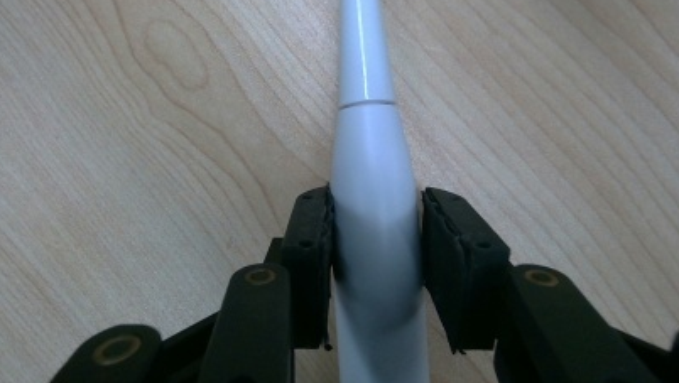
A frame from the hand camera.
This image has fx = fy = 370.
Which one is more distant from the lens: the white toothbrush-like handle at (372, 218) or point (220, 118)? point (220, 118)
I'd like the distance from the camera to point (184, 231). Report lengths in centimeters. Just the number. 11.3
Based on this photo, what's the distance between point (71, 328) and point (78, 248)? Report lengths in centimeters. Just the number. 2.5
From the camera's point of view, is point (71, 328) or point (369, 334) farther away? point (71, 328)
Give an estimate of the distance between point (659, 247) and the white toothbrush-like handle at (372, 218). Report lengths in centimeters. Just the number. 9.7
What's the camera depth reading for point (78, 248)? Report lengths in centimeters. Just the number. 11.4
